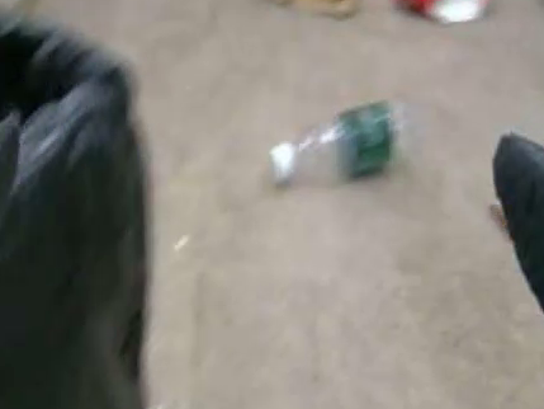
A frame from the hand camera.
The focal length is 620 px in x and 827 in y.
Input: The length of the bottle at [358, 142] is what, in cm? Roughly is fine.
Output: 17
